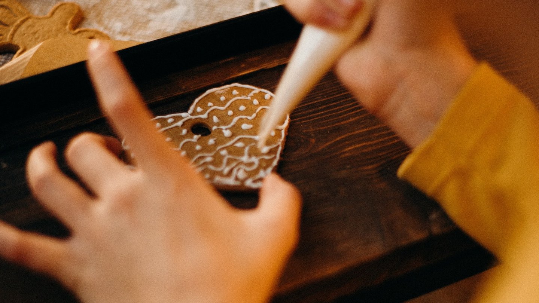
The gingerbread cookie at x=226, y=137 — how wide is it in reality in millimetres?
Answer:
68
